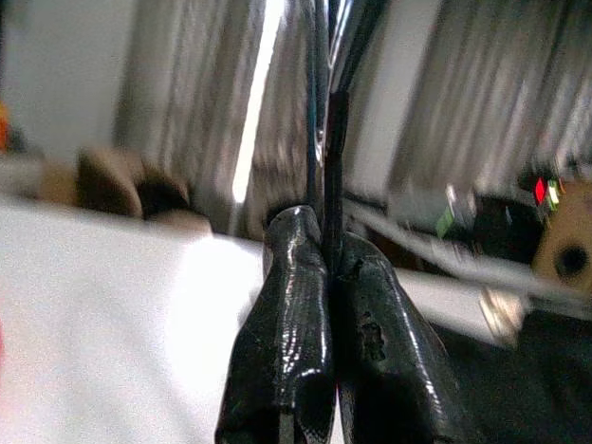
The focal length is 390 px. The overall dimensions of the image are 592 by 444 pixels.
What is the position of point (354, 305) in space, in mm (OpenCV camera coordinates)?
(10, 15, 67)

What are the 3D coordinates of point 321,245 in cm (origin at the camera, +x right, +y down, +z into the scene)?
(0.5, 0.5, 8.0)

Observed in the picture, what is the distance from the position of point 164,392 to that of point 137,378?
25 millimetres

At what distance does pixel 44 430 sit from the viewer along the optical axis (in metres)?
0.215

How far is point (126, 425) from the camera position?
23.2 centimetres

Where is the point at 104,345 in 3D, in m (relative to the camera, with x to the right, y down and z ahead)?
(-0.154, 0.099, 0.306)

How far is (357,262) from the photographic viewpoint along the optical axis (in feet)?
0.246

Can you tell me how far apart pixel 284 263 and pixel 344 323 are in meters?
0.015

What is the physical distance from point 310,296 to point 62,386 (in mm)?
260

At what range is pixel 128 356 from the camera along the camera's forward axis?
0.989ft

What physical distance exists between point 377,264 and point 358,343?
1.7 cm

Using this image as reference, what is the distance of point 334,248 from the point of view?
8.0 centimetres

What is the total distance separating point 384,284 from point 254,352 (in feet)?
0.084

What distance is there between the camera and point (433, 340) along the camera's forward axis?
61 millimetres

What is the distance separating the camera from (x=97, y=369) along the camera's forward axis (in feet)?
0.902

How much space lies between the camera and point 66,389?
0.816 feet

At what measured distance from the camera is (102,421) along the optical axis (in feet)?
0.757
